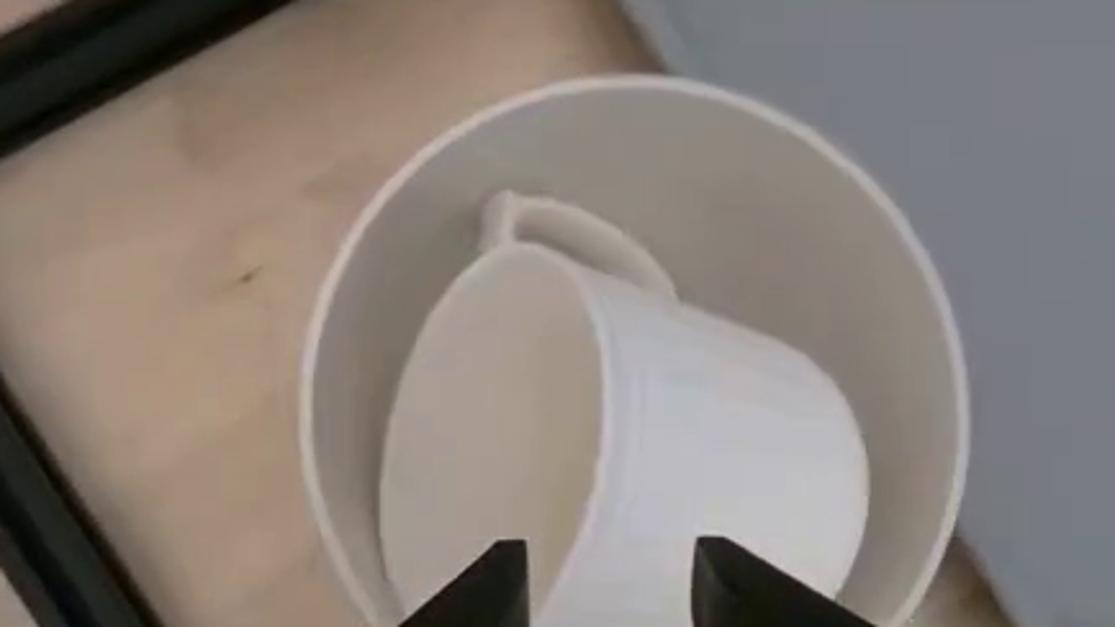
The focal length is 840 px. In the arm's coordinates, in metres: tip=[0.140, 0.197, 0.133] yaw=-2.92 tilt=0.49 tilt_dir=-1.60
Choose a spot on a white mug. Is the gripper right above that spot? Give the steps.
White mug: pixel (633, 486)
Where the gripper would land: (571, 566)
Offset right in the picture ≈ 0.013 m
Offset up in the picture ≈ 0.015 m
Picture right, in the arm's axes = (cos(yaw), sin(yaw)) = (cos(-2.92), sin(-2.92)) = (-0.976, -0.220)
Picture up, in the arm's axes = (-sin(yaw), cos(yaw)) = (0.220, -0.976)
Move = offset right × picture right + offset up × picture up = 0.013 × (-0.976, -0.220) + 0.015 × (0.220, -0.976) = (-0.009, -0.017) m
New position = tip + move = (0.140, 0.197) + (-0.009, -0.017) = (0.131, 0.180) m
Length of the move = √((-0.009)² + (-0.017)²) = 0.019 m
Lined up (within 0.02 m)? 0.019 < 0.02, so yes
